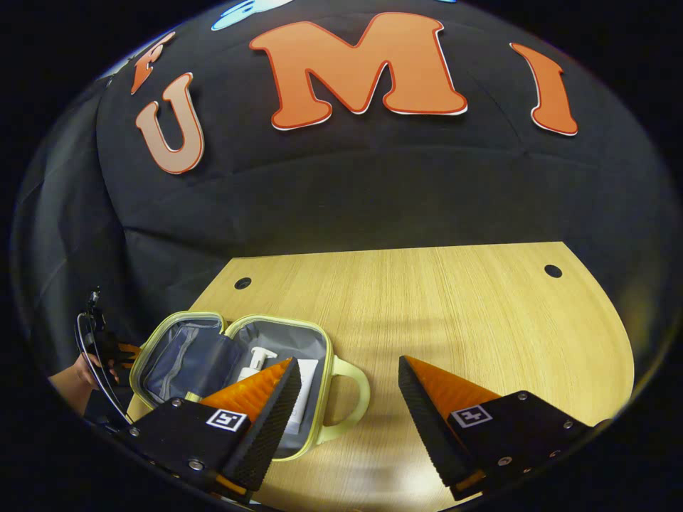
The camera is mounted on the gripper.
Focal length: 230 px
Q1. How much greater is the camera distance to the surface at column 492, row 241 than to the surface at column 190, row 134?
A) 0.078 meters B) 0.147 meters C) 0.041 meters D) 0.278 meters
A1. B) 0.147 meters

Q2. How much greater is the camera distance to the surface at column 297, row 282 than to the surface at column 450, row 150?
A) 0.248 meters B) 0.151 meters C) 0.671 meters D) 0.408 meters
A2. B) 0.151 meters

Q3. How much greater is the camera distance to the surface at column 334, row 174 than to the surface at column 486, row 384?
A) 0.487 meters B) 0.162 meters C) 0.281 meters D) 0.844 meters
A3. B) 0.162 meters

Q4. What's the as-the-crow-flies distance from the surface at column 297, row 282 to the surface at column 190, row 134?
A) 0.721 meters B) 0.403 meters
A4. B) 0.403 meters

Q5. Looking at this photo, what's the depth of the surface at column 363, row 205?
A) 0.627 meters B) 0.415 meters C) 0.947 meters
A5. B) 0.415 meters

